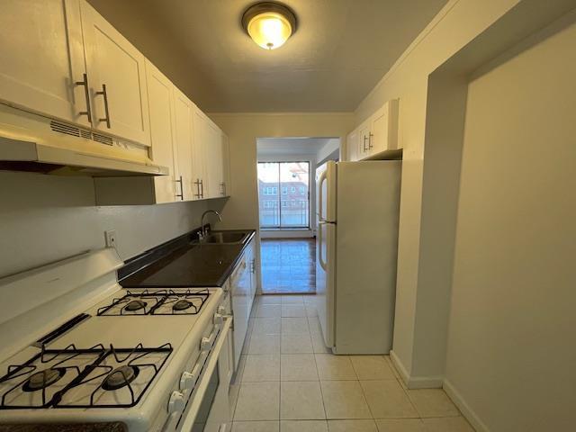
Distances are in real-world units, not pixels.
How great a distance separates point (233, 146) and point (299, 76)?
132 cm

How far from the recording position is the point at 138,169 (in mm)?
973

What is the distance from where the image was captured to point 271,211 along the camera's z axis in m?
7.32

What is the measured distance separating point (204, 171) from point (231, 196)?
1012 millimetres

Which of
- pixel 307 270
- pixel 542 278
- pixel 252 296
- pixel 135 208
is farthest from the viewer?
pixel 307 270

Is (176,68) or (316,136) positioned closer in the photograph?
(176,68)

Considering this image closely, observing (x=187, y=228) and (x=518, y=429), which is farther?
(x=187, y=228)

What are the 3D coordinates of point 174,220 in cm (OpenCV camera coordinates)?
(-108, 4, 227)

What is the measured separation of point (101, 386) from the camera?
681 millimetres

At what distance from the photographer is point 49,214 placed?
1065 millimetres

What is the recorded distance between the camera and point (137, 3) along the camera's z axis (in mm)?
1253

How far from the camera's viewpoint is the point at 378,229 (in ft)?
6.66

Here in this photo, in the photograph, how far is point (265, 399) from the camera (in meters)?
1.71

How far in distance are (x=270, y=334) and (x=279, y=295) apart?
2.94ft

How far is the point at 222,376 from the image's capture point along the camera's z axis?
1.33 metres

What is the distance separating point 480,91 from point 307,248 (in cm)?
486

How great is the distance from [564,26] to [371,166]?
3.77 ft

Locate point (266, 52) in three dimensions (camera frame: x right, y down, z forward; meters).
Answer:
(-0.15, -1.19, 1.75)

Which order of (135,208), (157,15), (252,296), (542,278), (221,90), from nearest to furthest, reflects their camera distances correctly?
1. (542,278)
2. (157,15)
3. (135,208)
4. (221,90)
5. (252,296)

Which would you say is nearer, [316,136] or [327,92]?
[327,92]

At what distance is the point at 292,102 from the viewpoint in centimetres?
271

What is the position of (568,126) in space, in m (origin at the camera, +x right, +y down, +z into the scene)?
(1.15, -0.37, 0.98)

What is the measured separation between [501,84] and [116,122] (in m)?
1.92
